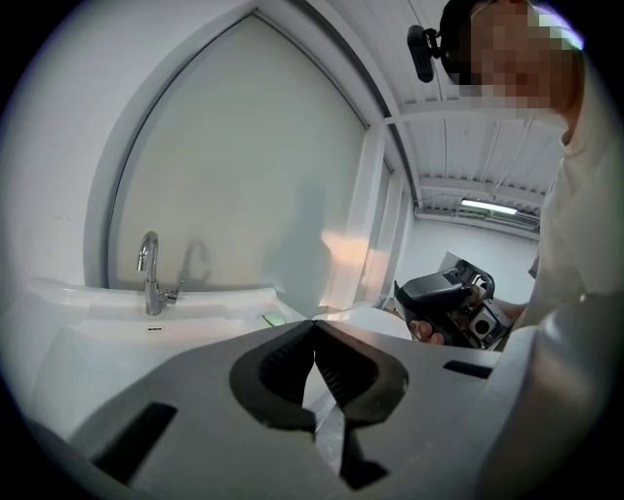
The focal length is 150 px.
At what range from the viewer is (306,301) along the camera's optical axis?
3.699ft

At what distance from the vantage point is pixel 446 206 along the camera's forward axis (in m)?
2.797

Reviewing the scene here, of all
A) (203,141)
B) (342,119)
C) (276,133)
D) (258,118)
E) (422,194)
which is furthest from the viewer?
(422,194)

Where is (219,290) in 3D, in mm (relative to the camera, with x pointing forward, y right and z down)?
(633, -447, 200)

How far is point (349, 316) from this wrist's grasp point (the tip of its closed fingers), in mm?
1318

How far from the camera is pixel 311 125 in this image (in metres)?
0.845

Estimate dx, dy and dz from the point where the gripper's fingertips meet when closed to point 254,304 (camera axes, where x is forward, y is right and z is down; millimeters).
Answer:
(508, -266, 195)

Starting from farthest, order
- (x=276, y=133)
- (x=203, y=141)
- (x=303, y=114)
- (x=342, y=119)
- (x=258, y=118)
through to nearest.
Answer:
(x=342, y=119) > (x=303, y=114) > (x=276, y=133) > (x=258, y=118) > (x=203, y=141)

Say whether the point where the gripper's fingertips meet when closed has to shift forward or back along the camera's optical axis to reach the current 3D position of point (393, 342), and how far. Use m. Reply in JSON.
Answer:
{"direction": "back", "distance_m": 0.041}

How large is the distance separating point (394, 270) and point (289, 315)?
2569 mm

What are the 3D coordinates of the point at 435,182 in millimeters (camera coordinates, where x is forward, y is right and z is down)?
(2112, 2287, -1248)

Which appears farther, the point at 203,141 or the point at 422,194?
the point at 422,194

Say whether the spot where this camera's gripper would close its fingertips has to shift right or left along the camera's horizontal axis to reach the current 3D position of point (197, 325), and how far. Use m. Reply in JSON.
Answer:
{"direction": "left", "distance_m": 0.366}

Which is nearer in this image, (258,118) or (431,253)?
(258,118)

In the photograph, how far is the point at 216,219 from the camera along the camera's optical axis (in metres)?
0.577

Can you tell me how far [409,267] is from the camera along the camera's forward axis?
334.5 centimetres

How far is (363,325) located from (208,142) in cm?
156.7

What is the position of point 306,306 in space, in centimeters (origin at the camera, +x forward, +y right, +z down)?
(113.9, -4.3, 45.8)

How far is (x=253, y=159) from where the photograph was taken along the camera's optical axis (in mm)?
635

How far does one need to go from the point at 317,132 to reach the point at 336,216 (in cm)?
67.3

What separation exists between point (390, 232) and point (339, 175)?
4.321 ft

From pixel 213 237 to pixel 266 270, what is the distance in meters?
0.345

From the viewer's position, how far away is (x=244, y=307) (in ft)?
1.861

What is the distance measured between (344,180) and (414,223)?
3204mm

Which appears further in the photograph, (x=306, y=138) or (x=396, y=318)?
(x=396, y=318)

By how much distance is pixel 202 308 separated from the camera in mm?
434

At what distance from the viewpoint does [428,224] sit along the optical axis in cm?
316.0
